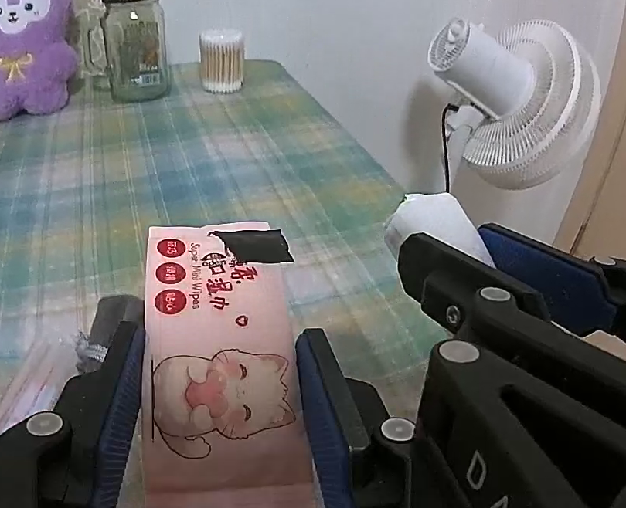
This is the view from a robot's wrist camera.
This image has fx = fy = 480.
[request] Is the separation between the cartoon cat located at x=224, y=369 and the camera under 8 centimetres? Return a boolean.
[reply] False
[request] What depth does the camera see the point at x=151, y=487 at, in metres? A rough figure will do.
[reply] About 0.10 metres.
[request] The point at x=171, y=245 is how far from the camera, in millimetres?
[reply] About 140 millimetres.
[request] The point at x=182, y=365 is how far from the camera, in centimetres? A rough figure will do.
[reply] About 11 centimetres.
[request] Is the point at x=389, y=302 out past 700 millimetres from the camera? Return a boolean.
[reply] False
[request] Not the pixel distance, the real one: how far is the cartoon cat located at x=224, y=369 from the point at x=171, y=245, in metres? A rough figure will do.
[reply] About 0.05 metres.
